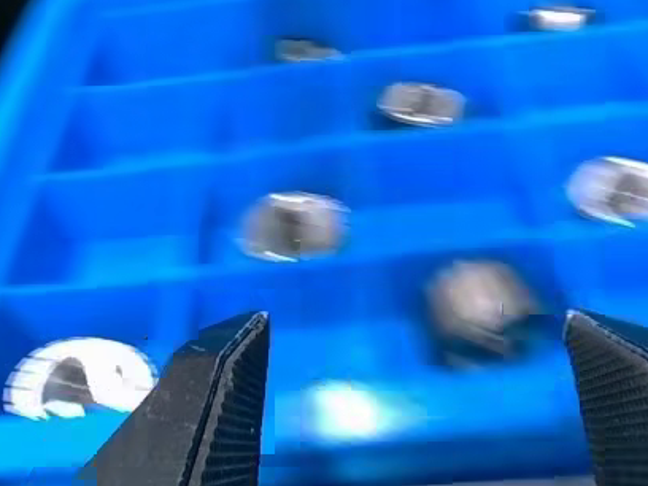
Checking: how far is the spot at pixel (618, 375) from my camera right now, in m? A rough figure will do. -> 0.08 meters
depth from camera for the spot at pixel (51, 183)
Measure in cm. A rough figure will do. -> 21 centimeters
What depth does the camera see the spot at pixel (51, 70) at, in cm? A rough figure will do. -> 24 centimeters
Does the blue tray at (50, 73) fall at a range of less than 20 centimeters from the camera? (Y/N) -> N
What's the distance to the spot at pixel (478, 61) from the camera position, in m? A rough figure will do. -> 0.23 meters
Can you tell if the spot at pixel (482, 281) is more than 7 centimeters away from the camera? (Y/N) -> Y
